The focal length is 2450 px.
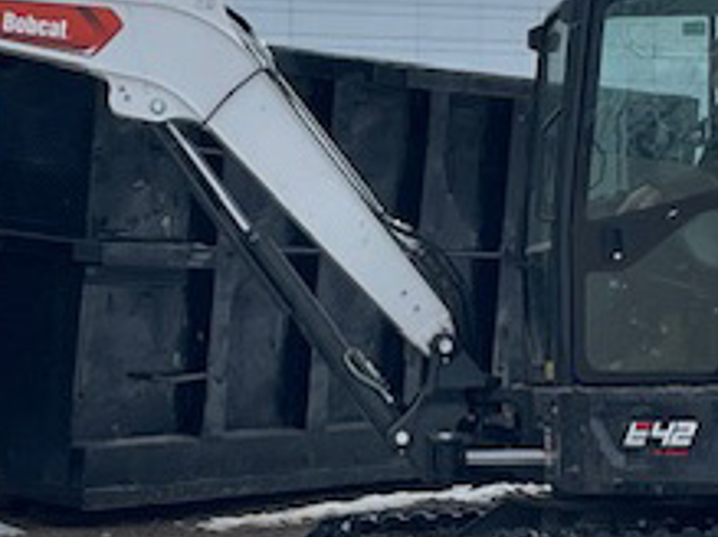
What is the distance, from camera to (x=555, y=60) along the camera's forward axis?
332 inches

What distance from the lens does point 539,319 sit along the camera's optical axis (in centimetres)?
847

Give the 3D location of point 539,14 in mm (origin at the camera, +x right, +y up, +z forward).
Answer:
(2373, 3346, 32348)

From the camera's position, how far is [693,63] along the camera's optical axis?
8048 mm

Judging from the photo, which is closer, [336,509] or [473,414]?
[473,414]

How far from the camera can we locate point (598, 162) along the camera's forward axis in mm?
8122

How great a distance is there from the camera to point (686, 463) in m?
8.03

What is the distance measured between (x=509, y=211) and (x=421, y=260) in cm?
366

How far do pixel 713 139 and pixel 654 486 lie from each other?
1.15m

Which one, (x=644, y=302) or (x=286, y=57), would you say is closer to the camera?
(x=644, y=302)

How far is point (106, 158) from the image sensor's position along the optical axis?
10.9m

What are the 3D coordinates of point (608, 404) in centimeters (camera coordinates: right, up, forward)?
(82, -45, 806)

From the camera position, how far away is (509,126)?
12544 mm

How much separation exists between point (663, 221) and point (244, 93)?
169 centimetres

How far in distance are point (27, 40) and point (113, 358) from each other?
8.20 ft

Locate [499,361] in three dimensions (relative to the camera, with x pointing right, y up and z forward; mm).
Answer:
(561, -372, 9776)

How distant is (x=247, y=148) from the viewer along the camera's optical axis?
8.87 metres

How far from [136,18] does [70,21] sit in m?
0.23

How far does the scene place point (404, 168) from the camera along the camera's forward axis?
12161 millimetres

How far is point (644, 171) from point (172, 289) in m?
3.61
